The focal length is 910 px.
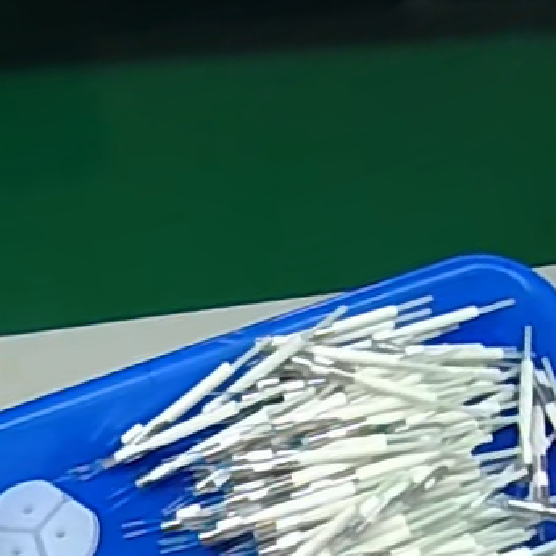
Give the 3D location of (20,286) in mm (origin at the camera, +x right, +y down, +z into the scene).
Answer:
(-256, 8, 911)

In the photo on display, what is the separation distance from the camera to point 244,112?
2.819ft

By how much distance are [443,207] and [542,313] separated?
50.7cm

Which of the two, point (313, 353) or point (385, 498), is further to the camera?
point (313, 353)

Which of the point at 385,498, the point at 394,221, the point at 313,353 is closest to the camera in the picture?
the point at 385,498

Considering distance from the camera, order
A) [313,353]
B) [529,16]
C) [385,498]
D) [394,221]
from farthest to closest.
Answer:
[394,221] → [529,16] → [313,353] → [385,498]

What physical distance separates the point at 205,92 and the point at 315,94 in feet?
0.34

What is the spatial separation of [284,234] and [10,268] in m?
0.27

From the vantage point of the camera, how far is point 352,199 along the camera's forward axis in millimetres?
887

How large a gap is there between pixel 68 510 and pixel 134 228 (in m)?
0.62

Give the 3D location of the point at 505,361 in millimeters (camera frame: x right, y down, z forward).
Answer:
(90, 33, 362)

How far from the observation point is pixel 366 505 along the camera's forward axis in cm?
28.6

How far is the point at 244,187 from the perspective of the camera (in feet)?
2.94

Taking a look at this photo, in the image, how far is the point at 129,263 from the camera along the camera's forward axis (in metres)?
0.93

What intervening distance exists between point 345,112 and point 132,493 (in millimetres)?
585

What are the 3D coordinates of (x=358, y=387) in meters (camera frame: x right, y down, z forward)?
(0.028, 0.038, 0.320)

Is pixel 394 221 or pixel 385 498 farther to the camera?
pixel 394 221

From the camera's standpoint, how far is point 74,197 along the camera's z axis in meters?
0.89

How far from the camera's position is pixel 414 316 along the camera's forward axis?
0.36 m

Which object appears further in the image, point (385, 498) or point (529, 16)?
point (529, 16)

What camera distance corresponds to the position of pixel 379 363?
32.3 cm

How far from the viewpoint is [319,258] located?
3.032 ft

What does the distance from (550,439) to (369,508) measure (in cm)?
9.2
